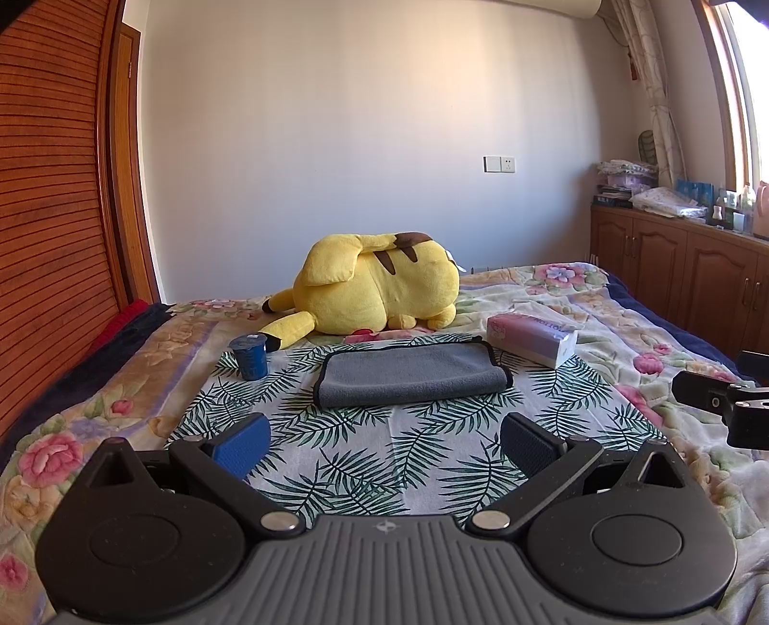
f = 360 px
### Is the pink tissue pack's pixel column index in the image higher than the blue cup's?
yes

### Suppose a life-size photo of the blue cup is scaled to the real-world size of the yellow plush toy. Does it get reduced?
no

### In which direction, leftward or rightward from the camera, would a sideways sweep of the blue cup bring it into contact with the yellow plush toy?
rightward

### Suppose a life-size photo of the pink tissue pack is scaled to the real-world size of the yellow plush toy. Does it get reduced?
no

